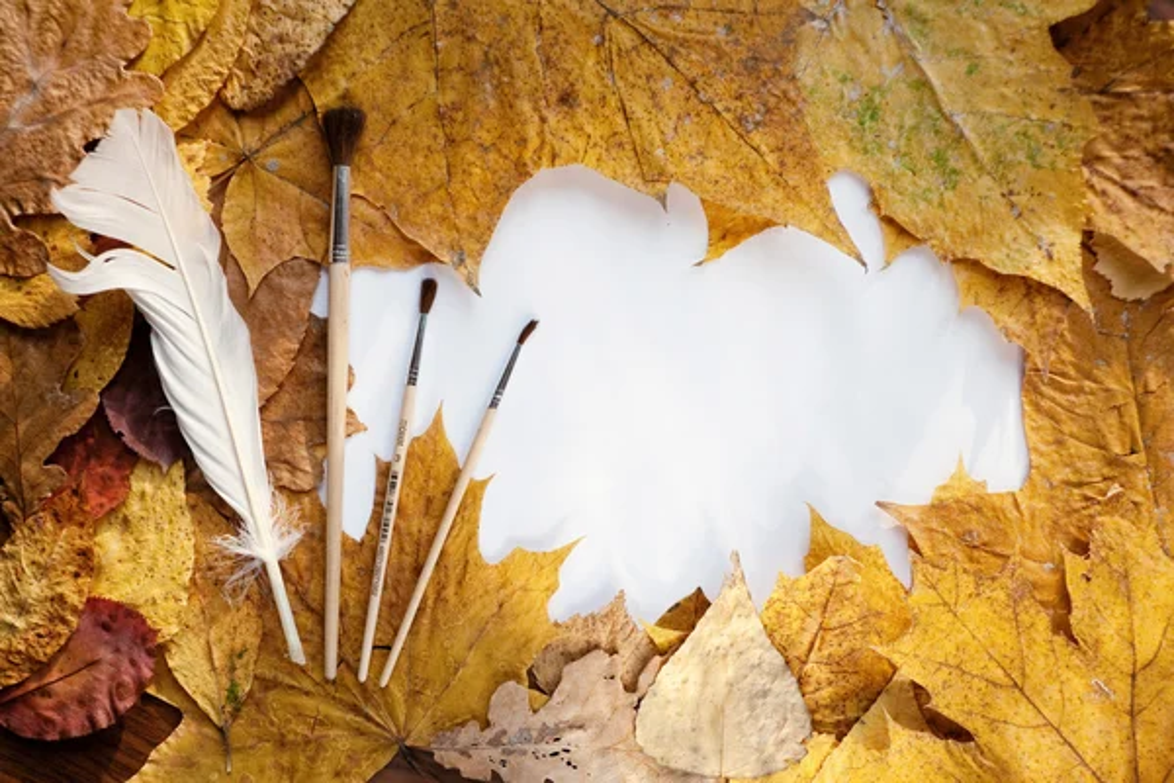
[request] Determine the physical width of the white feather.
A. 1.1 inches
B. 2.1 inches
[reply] B. 2.1 inches
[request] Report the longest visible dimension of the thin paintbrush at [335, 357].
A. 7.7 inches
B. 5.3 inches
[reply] A. 7.7 inches
